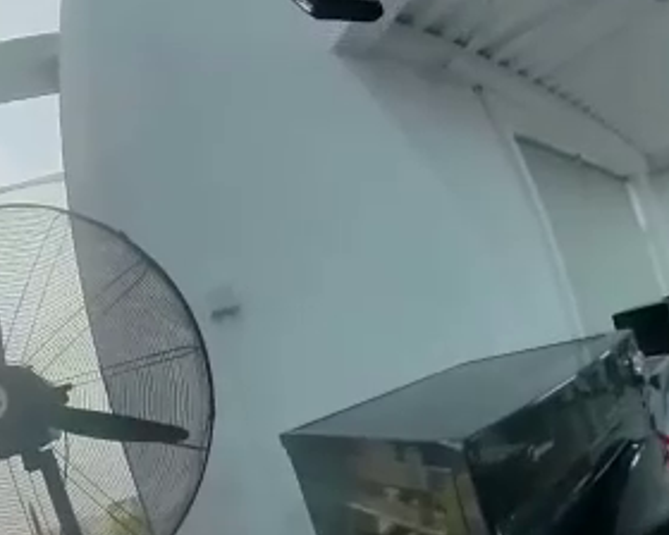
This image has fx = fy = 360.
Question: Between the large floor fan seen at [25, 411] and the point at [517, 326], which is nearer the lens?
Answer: large floor fan seen at [25, 411]

